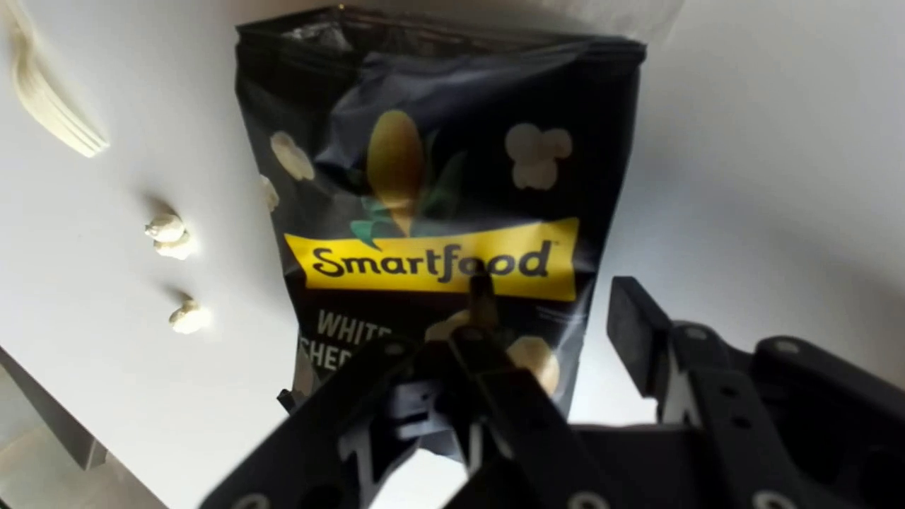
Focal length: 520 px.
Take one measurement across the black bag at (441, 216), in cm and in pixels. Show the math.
True size ≈ 10.5 cm
Opposite edges: (269, 197), (605, 235)
Size in pixels = √((605 - 269)² + (235 - 197)²) = 338 px
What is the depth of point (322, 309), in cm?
18.1
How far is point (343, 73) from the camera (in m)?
0.133
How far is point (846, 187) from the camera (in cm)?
13.6
